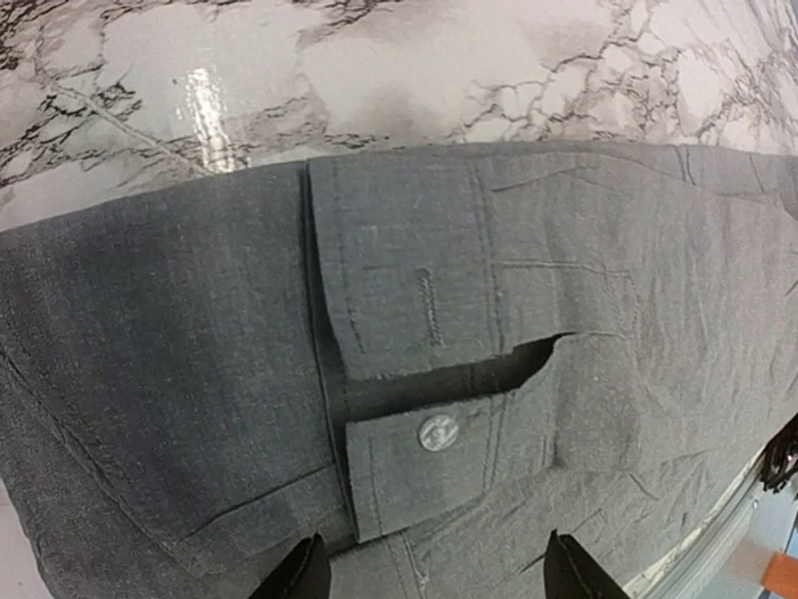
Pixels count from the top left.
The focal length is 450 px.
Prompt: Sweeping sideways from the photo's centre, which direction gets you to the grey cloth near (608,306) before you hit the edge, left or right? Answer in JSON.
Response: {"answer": "right"}

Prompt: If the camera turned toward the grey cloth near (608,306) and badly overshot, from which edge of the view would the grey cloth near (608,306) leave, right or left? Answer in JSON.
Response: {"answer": "left"}

